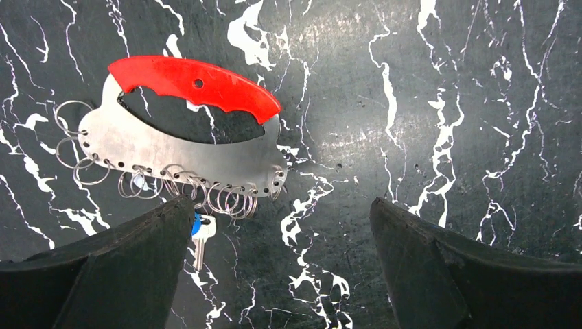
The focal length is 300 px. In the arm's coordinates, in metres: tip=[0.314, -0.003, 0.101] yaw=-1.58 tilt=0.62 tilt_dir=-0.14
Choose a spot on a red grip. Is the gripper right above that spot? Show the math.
Red grip: pixel (189, 79)
Where the gripper would land: (272, 162)
Offset right in the image ≈ -0.057 m
Offset up in the image ≈ 0.061 m
Image right, in the arm's axes = (cos(yaw), sin(yaw)) = (cos(-1.58), sin(-1.58)) = (-0.009, -1.000)
Image up, in the arm's axes = (-sin(yaw), cos(yaw)) = (1.000, -0.009)
Move = offset right × image right + offset up × image up = -0.057 × (-0.009, -1.000) + 0.061 × (1.000, -0.009) = (0.062, 0.056) m
Goal = tip + move = (0.314, -0.003) + (0.062, 0.056) = (0.376, 0.053) m
Distance to move = √(0.062² + 0.056²) = 0.084 m
Lined up (within 0.02 m)? 0.084 ≥ 0.02, so no
